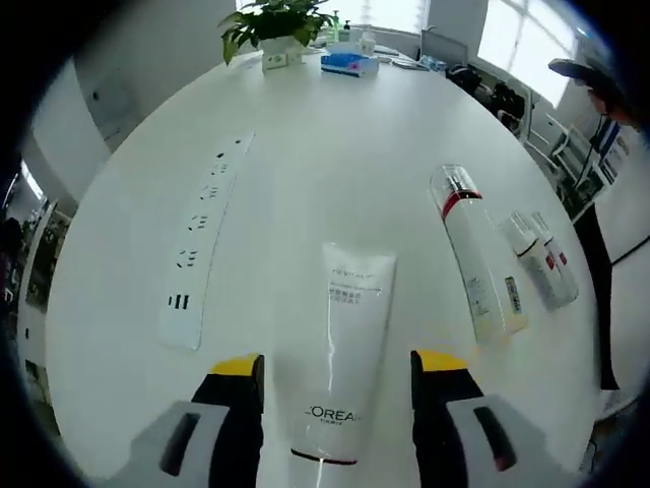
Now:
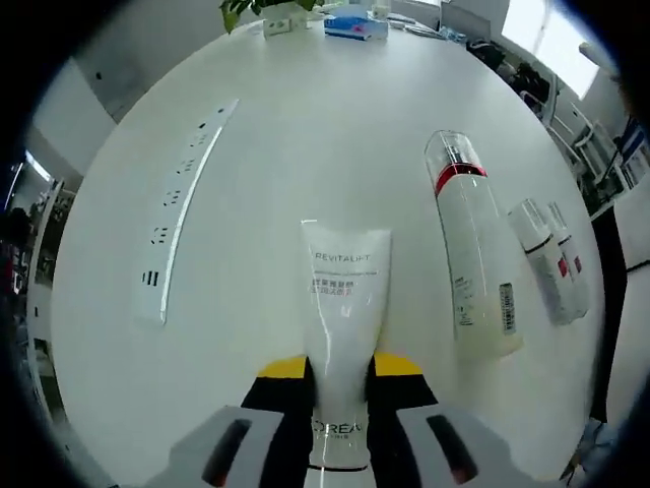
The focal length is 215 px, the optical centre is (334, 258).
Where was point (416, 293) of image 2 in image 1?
[439, 297]
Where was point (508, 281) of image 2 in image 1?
[510, 275]
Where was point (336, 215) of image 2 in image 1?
[367, 238]
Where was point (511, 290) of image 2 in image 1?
[513, 281]
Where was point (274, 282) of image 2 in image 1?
[320, 298]
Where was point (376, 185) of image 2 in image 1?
[395, 213]
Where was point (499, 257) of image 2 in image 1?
[500, 259]
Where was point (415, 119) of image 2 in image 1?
[417, 153]
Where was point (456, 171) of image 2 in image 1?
[459, 197]
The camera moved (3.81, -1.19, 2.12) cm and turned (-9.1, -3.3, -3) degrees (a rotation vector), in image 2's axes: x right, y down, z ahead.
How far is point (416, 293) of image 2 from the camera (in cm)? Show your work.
Same point in image 1: (439, 297)
Lens distortion: too large to triangulate
Depth ≈ 13.4 cm
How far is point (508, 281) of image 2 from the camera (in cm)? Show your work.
Same point in image 1: (510, 275)
Lens distortion: too large to triangulate
Depth ≈ 9.4 cm
